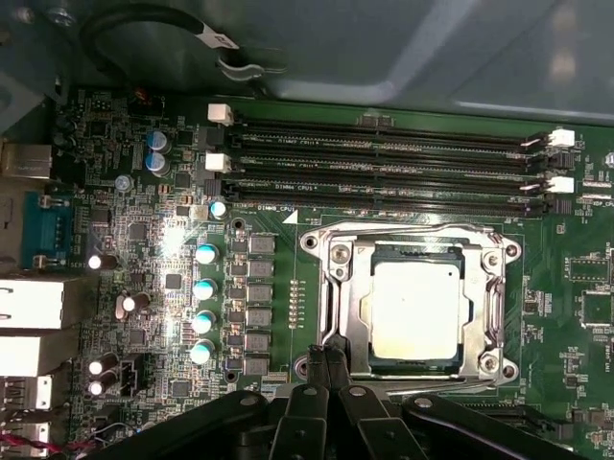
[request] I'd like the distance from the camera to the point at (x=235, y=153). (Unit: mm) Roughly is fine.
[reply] 165 millimetres
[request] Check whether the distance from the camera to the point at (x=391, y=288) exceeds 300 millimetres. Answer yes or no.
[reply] no
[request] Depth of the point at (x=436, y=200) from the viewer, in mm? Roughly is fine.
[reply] 176 millimetres
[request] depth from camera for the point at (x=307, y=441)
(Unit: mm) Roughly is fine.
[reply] 77 millimetres
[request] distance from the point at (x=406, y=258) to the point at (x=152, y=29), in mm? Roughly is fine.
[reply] 132 millimetres
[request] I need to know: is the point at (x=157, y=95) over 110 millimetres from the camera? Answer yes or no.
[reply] yes
